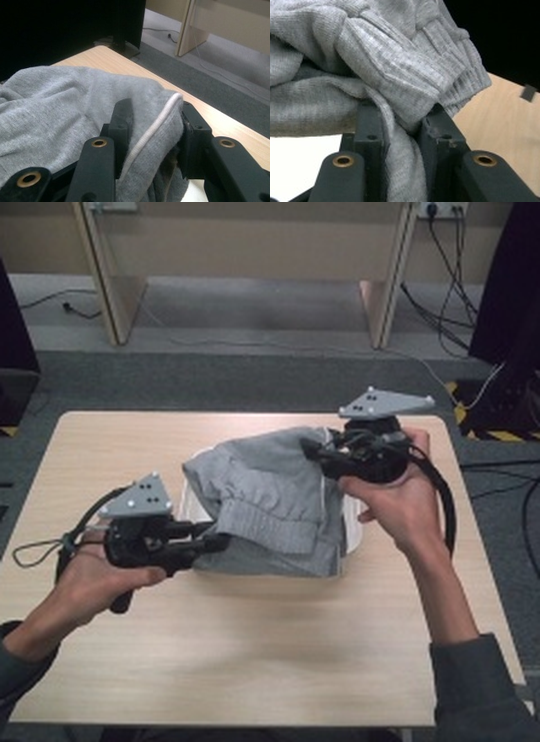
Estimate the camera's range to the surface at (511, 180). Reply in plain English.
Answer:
65 millimetres from the camera.
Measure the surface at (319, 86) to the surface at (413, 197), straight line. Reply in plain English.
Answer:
About 53 millimetres.
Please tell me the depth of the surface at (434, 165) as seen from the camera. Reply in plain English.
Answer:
Roughly 81 millimetres.
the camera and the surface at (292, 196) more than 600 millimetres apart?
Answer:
No.
